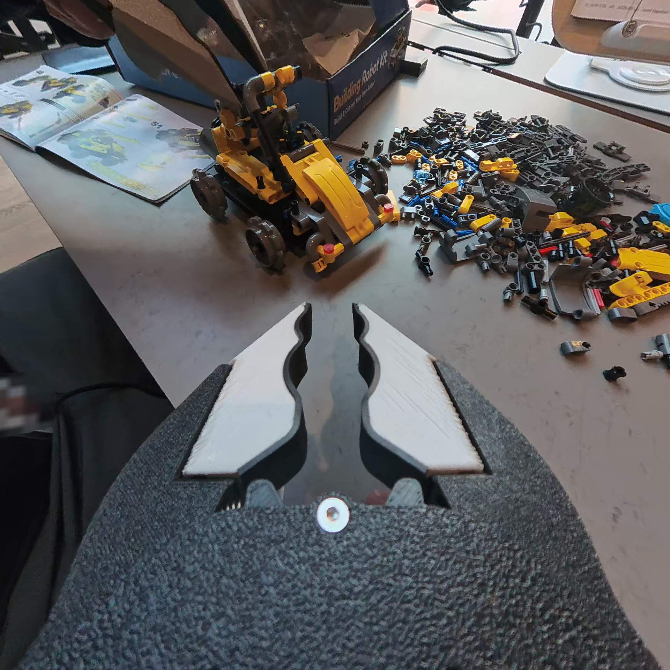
Work out how far the vehicle seen at (327, 187) is from point (483, 82).
Answer: 0.399 meters
Does the camera see the blue kit box seen at (363, 72) at a greater distance than the vehicle seen at (327, 187)? Yes or no?
Answer: yes
Estimate how far from the lens point (202, 47) is.
Answer: 0.155 meters
How much more depth does the open instruction booklet seen at (101, 144) have than point (465, 326)?
Answer: 0.101 meters
How far is point (104, 41) from where the picture was taken?
Answer: 0.223 meters
the camera and point (483, 82) less than 0.2 meters apart? Yes or no?
Answer: no
